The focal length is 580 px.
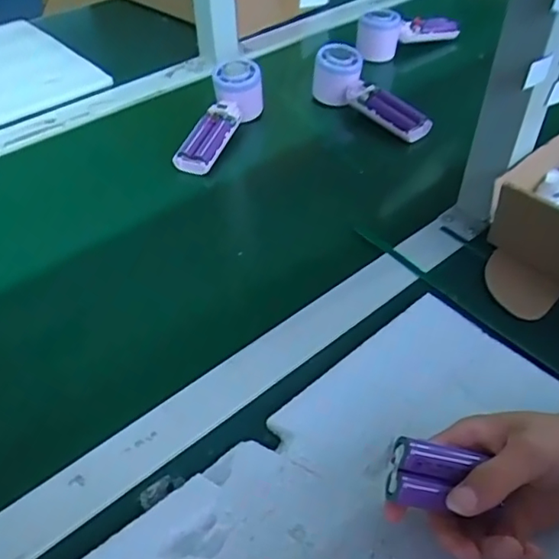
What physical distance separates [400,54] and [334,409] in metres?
0.634

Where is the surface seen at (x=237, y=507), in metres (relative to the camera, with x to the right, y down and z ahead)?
(-0.026, 0.141, 0.355)

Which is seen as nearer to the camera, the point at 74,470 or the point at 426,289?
the point at 74,470

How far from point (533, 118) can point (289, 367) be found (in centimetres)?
30.0

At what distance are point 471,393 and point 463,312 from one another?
0.073 metres

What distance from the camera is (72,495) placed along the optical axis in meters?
0.372

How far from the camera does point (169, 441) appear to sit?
1.307 ft

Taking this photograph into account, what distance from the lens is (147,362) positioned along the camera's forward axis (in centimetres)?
66.1

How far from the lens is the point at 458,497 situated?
0.303 metres

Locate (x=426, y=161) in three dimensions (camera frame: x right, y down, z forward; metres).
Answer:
(0.298, -0.239, 1.166)

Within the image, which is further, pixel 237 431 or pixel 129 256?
pixel 129 256

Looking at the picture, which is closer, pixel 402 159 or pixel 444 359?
pixel 444 359

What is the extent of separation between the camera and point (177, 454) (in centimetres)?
39.0

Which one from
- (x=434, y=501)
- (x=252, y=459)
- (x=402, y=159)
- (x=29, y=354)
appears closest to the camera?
(x=434, y=501)

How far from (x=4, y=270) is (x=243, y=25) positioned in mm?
727

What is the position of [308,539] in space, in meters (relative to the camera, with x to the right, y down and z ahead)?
(0.017, 0.156, 0.345)

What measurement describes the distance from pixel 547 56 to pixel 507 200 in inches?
4.52

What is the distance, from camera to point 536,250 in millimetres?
496

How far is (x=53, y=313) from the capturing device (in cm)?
63.3

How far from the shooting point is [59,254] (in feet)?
1.973

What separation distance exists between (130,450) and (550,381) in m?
0.301

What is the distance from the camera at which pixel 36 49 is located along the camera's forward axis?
31.38 inches

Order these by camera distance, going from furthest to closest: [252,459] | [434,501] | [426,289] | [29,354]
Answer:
1. [29,354]
2. [426,289]
3. [252,459]
4. [434,501]
